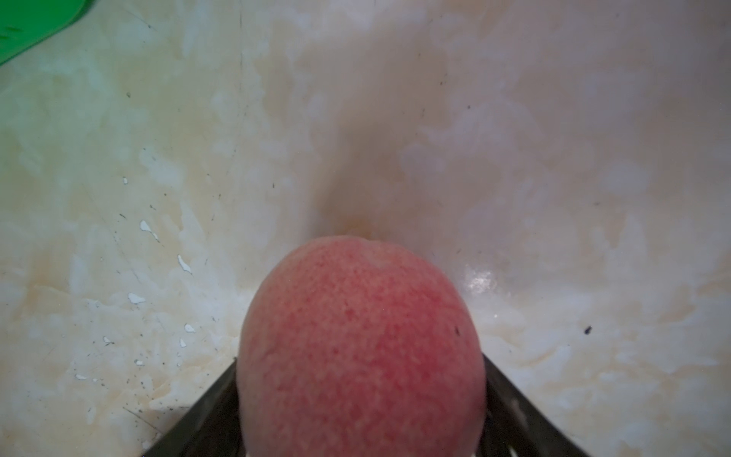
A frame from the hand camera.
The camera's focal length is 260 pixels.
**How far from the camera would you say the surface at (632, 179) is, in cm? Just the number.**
10.7

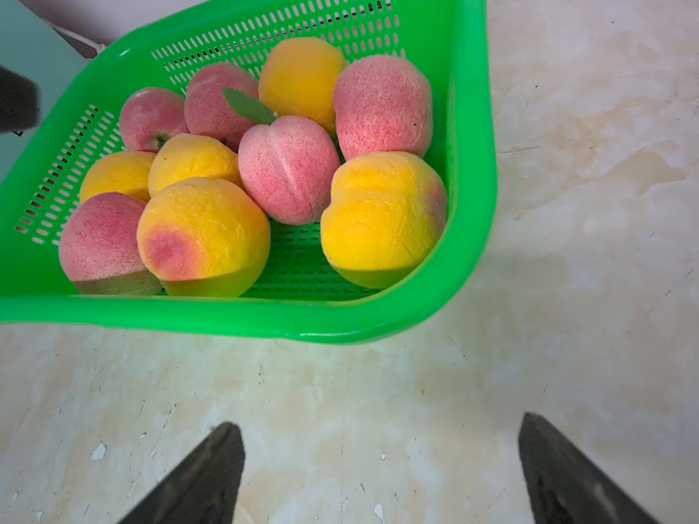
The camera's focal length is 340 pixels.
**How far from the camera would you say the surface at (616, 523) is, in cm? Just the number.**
5.8

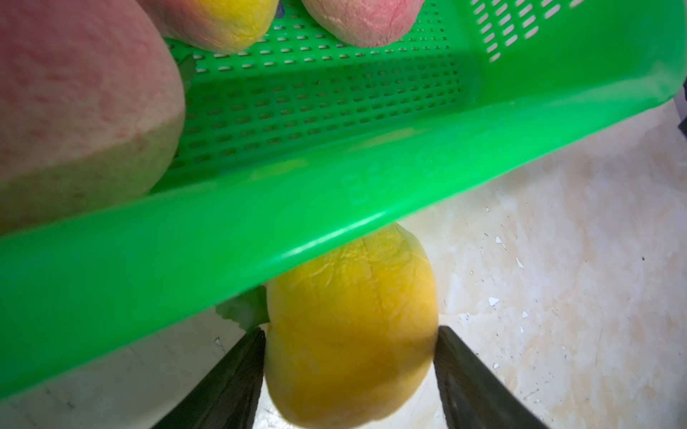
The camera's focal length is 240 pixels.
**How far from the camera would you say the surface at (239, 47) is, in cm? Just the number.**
10.9

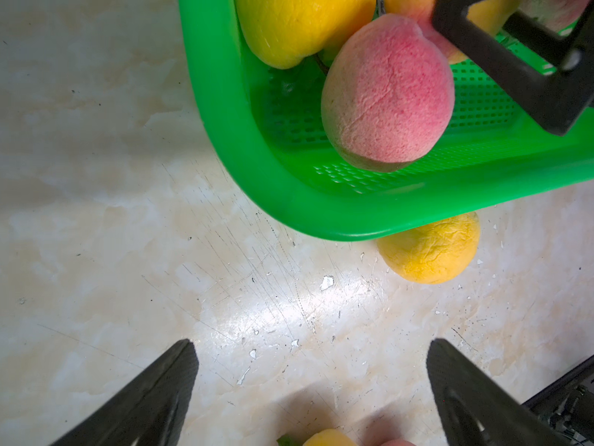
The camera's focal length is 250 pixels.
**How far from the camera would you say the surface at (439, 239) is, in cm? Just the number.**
16.7

